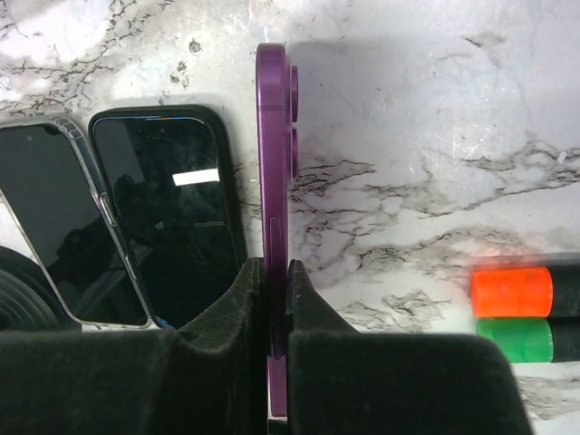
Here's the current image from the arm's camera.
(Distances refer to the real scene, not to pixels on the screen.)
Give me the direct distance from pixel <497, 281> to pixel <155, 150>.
approx. 18.1 cm
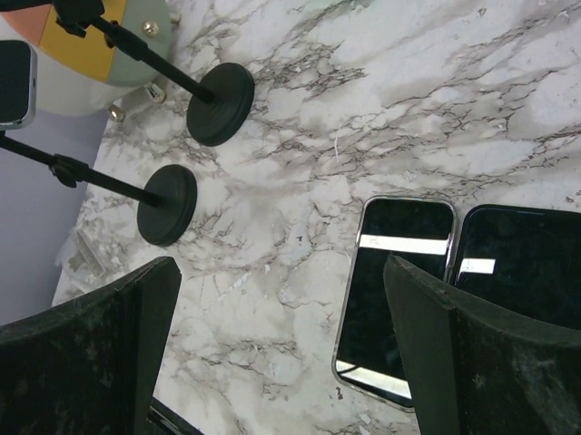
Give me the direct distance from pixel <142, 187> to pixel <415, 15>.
approx. 42.9 cm
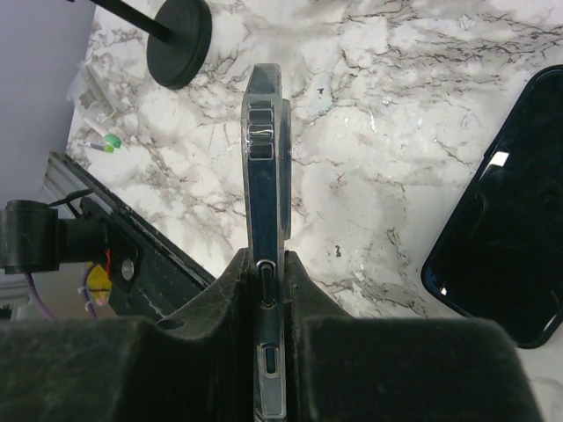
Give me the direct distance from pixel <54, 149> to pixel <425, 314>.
approx. 73.4 cm
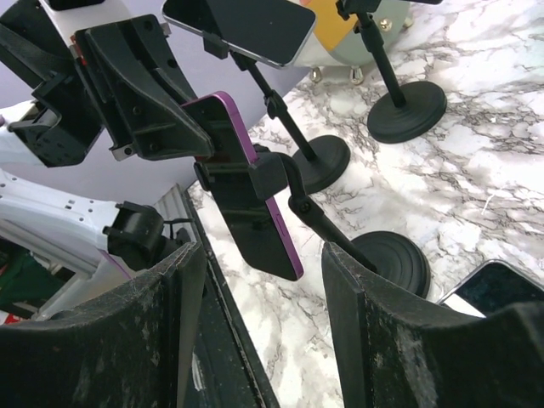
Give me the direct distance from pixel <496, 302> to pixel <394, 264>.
approx. 9.6 cm
